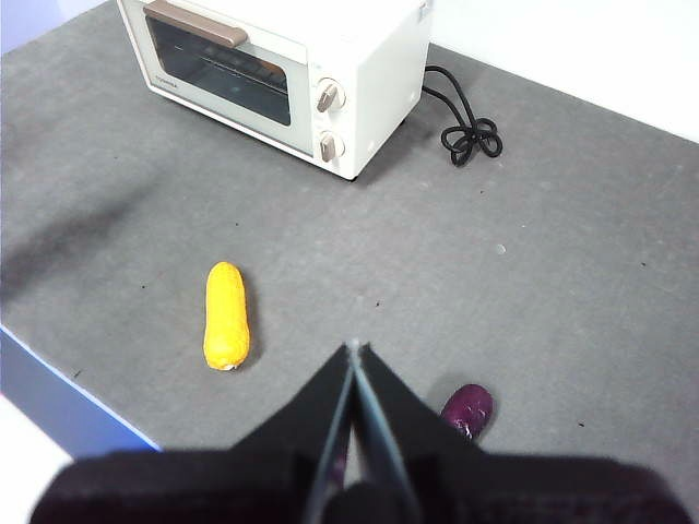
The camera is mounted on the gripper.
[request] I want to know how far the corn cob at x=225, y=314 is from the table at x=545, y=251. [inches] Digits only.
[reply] 15.9
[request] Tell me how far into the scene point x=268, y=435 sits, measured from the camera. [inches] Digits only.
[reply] 3.3
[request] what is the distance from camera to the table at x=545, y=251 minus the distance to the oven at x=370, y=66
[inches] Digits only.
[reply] 3.7
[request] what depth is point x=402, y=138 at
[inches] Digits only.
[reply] 29.5
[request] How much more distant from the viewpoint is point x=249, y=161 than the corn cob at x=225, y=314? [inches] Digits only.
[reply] 7.1
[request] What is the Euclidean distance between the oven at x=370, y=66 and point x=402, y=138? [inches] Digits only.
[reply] 8.5
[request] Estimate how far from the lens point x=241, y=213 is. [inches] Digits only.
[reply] 25.5
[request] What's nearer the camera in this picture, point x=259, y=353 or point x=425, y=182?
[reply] point x=259, y=353
